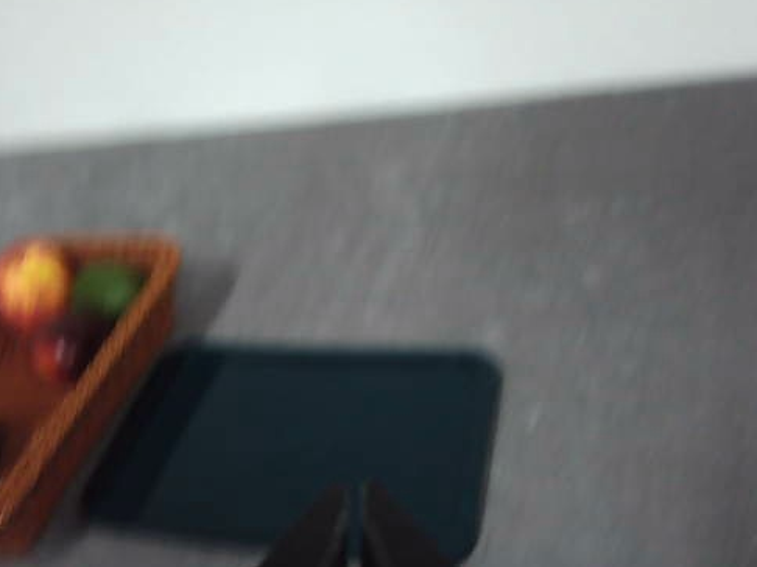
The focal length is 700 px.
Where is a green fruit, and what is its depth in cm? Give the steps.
Position in the image: (105, 288)
Edges: (100, 315), (113, 262)
Size in pixels = sqrt((113 - 100)**2 + (315 - 262)**2) = 55 px
True size ~ 4.5 cm
Depth = focal length * true size / size in pixels = 700 * 4.5 / 55 = 57.3 cm
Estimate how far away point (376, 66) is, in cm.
72.7
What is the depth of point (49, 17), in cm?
79.0
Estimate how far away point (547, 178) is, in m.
0.598
